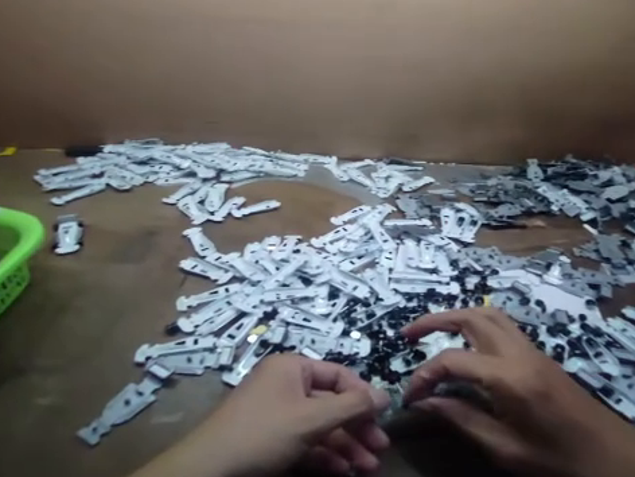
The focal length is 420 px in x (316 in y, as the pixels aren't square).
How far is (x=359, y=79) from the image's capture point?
554 millimetres

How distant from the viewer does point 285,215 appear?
536 mm

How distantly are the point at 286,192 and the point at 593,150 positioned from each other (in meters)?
0.496

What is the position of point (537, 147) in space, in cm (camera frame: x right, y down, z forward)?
(35.4, -18.9, 61.8)

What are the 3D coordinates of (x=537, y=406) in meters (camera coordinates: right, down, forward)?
(0.119, 0.117, 0.243)

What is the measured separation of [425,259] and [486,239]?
8.9 cm

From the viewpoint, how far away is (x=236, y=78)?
57.4 cm

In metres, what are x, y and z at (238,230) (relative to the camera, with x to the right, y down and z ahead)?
(-0.087, -0.015, 0.508)

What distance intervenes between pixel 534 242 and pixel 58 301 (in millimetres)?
493

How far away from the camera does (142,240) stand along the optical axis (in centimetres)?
50.7

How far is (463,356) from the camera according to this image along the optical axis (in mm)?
277

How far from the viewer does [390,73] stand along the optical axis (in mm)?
541

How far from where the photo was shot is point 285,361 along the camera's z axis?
308mm

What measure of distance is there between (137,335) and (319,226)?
22.3 centimetres

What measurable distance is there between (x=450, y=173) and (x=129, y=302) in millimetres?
455

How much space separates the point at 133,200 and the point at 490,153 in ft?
1.706

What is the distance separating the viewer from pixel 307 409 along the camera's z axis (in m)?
0.267

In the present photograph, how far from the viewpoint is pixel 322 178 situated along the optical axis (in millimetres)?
603
